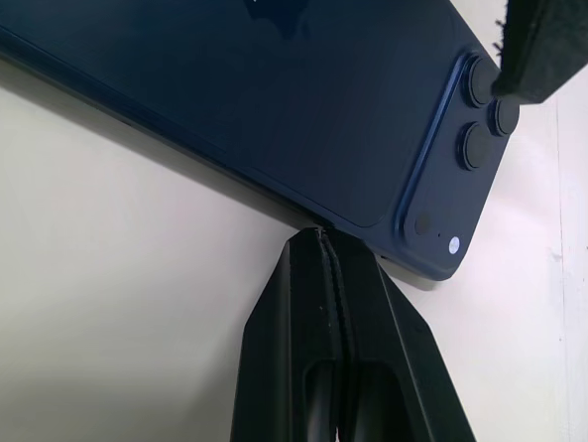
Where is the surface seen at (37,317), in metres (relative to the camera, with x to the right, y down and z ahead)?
(-0.047, 0.018, 0.070)

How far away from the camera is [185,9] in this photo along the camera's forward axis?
75 millimetres

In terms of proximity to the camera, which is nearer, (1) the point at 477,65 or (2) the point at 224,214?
(2) the point at 224,214

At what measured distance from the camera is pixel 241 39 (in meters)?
0.08

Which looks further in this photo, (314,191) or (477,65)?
(477,65)

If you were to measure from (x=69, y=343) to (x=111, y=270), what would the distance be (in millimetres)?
15

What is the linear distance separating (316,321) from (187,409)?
0.04m

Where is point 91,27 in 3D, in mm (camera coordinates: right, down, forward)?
(-35, -34, 66)

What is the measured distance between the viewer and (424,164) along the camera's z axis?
12.1 cm

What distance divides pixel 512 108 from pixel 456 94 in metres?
0.04

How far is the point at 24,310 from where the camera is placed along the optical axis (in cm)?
6.9

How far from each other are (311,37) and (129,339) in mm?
78

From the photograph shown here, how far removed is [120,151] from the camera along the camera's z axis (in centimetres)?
7.9

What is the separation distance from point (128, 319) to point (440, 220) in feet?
0.32

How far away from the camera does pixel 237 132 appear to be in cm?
8.2

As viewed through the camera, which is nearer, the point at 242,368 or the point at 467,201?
the point at 242,368

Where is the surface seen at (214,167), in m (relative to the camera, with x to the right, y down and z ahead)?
(-0.017, -0.011, 0.083)

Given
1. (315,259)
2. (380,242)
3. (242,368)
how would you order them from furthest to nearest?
(380,242), (315,259), (242,368)

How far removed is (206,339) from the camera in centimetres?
8.6

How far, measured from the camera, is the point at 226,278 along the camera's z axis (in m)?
0.09

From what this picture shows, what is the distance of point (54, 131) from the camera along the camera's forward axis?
0.07m

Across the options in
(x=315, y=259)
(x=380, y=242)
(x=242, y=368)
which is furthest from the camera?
(x=380, y=242)
